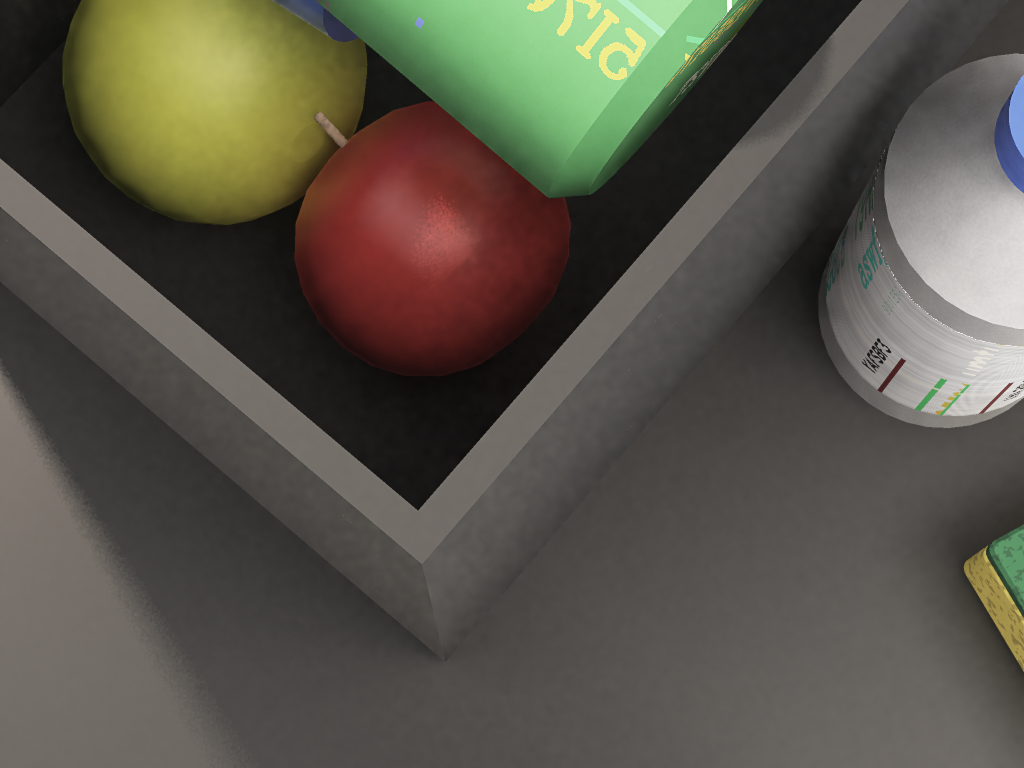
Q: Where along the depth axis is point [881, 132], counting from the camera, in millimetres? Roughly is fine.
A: 553
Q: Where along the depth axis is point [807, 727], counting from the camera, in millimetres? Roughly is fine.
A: 551
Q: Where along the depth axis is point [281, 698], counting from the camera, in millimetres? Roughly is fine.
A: 552
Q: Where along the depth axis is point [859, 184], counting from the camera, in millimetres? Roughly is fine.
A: 586
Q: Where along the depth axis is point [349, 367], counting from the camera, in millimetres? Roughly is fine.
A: 570
